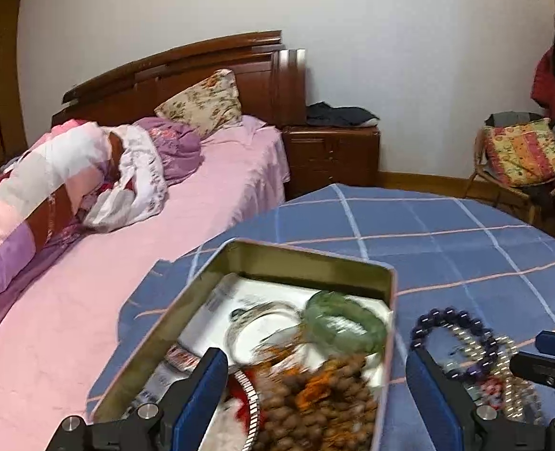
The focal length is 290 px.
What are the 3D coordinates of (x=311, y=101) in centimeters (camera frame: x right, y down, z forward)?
(19.8, -82.4, 180.1)

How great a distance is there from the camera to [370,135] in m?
1.47

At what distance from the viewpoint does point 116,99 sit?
5.552 ft

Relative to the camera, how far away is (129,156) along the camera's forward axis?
2.871 feet

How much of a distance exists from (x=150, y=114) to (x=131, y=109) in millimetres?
182

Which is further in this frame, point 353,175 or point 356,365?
point 353,175

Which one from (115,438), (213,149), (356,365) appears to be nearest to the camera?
(115,438)

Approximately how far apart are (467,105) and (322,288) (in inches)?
82.10

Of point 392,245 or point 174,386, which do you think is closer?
point 174,386

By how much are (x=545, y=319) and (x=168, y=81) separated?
2.00 metres

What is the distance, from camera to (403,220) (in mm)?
351

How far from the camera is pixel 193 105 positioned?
4.818ft

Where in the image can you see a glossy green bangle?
[344, 323]

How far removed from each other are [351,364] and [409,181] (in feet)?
6.71

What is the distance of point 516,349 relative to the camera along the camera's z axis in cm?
17.1

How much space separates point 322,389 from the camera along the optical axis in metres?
0.14

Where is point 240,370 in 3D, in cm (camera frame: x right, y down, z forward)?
(-2.6, 9.2, 17.1)

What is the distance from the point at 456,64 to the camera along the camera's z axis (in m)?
1.50
